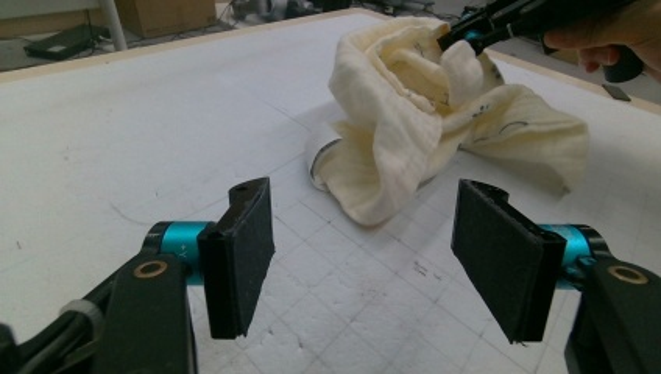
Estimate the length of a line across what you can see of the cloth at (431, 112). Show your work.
Real size: about 16.7 cm
Endpoints: (311, 135), (533, 93)
Apparent size = sqrt((533 - 311)^2 + (135 - 93)^2) = 226 px
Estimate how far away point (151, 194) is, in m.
0.201
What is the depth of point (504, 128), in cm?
25.0
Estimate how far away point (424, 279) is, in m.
0.175
